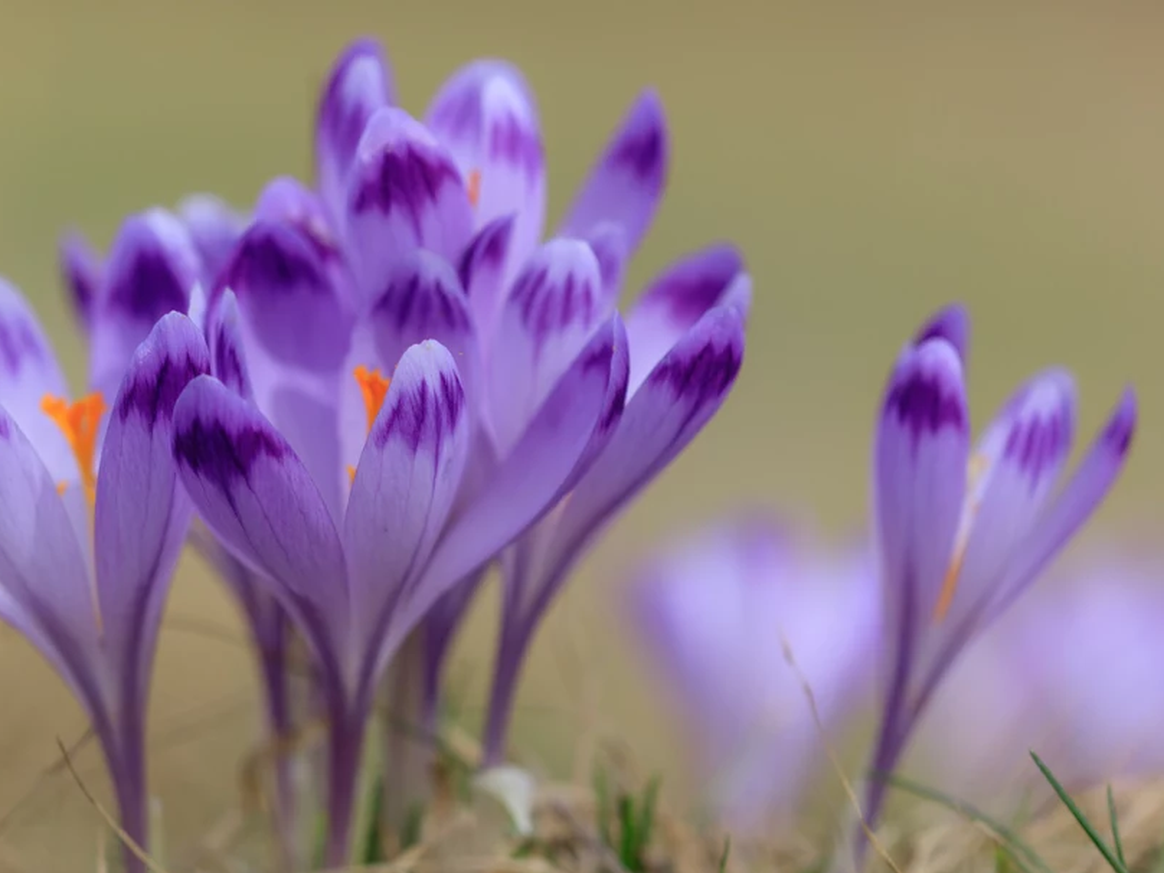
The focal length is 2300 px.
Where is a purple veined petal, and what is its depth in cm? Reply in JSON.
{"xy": [143, 502], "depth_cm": 26.2}
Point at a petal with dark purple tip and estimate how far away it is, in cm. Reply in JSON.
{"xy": [402, 491], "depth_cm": 25.5}
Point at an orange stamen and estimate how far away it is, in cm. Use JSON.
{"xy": [78, 435], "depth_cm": 28.0}
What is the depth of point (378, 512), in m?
0.257
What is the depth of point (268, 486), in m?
0.251
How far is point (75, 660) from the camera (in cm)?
28.1
